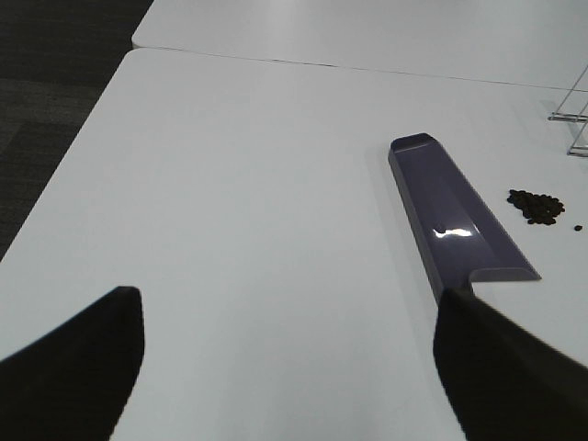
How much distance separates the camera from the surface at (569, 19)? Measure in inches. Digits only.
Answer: 33.8
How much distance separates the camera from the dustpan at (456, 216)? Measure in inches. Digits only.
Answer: 19.0
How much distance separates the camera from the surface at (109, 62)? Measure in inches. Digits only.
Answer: 82.4
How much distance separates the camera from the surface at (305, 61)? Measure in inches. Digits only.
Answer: 27.5
